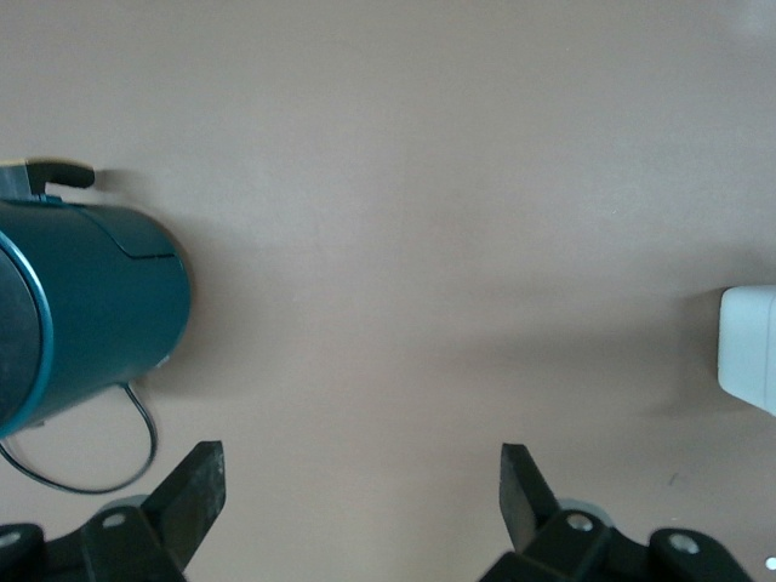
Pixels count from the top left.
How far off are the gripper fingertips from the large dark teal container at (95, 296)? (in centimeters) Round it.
38
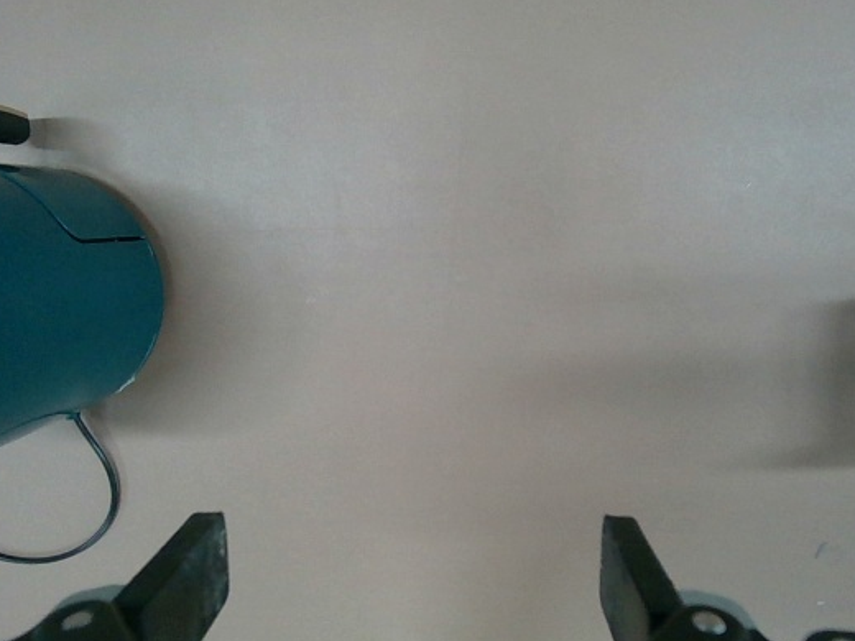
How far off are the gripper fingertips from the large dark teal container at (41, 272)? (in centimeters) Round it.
41
